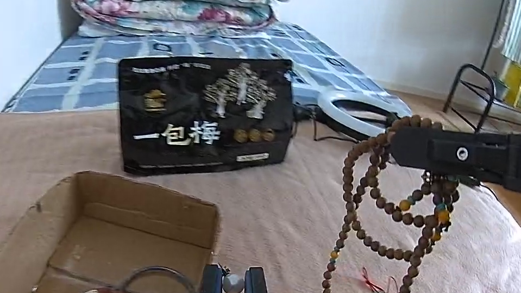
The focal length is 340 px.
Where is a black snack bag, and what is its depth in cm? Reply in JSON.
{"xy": [190, 114], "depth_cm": 42.0}
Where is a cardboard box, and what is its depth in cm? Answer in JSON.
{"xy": [94, 229], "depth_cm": 33.9}
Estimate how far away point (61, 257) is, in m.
0.303
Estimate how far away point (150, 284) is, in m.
0.300
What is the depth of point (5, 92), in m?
0.583
